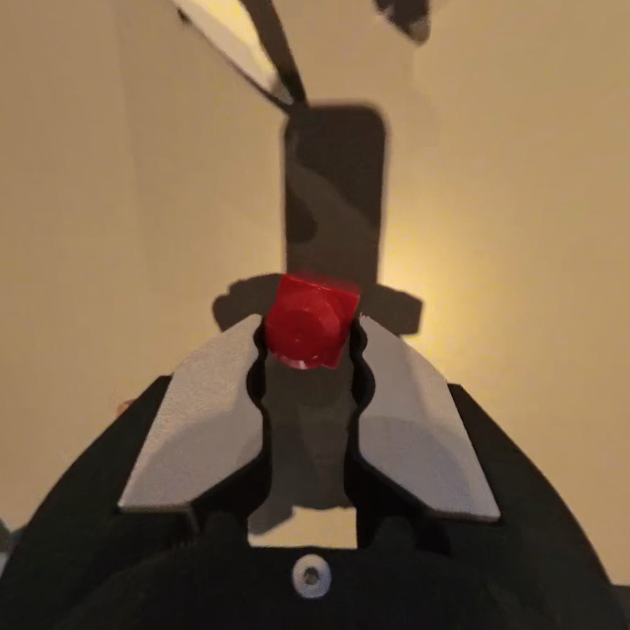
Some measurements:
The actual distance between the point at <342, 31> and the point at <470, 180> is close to 86 millimetres.
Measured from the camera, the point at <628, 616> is 198 millimetres away.
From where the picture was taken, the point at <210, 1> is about 96 millimetres away.
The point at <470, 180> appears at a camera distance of 163 millimetres.
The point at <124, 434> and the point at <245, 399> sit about 28 millimetres from each other.
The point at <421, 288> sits 175 millimetres from the camera.
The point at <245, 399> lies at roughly 85 millimetres from the camera.
